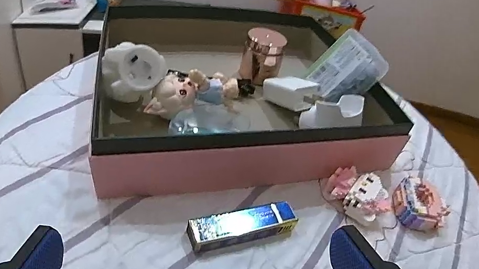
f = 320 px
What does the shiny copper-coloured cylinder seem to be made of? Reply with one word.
Metal
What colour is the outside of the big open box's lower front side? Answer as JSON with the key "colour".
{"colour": "pink"}
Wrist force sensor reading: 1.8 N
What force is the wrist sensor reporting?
1.8 N
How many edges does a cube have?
Twelve edges
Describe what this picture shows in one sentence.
An open box holding a doll, a shiny canister and other small items sits on a table with a striped white cover, with a small carton and two little block-like toys in front of it.
